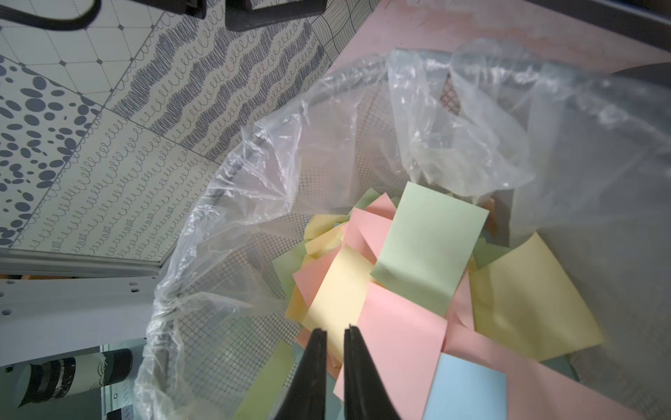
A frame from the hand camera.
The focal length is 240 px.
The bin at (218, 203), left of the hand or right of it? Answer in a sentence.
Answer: To center on the bin at (218, 203), the arm must translate left.
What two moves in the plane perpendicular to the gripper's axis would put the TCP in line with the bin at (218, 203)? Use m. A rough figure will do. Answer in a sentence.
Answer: Aligning the claw with the bin at (218, 203) in the gripper's own frame takes 0.07 m to the left and 0.02 m up.
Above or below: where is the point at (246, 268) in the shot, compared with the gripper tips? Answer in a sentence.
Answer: The point at (246, 268) appears above the gripper tips in the shot.
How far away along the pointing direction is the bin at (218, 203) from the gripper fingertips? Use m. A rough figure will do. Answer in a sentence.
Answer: Projected onto the approach axis, the distance from the fingertips to the bin at (218, 203) comes to 0.07 m.
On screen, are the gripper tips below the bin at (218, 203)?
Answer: Yes.
